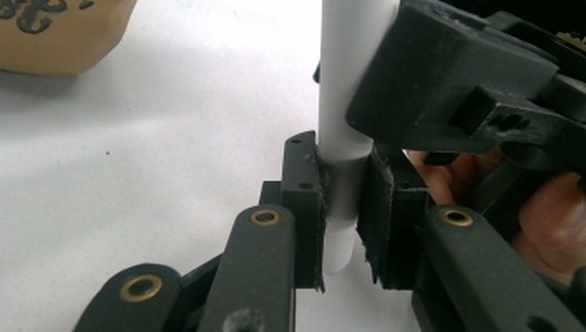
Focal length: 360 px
Compare the point at <342, 331> with the point at <362, 178>: which one is closer to the camera? The point at <362, 178>.
Say which is nearer to the lens: the point at <193, 211> or the point at <193, 65>. The point at <193, 211>.
How far away from the viewer does the point at <140, 60> sit? 157mm.
Check the photo: how much farther is the point at <243, 80> than the point at <130, 113>? 72mm.
how far the point at <140, 60> from the point at <362, 178> 117mm.
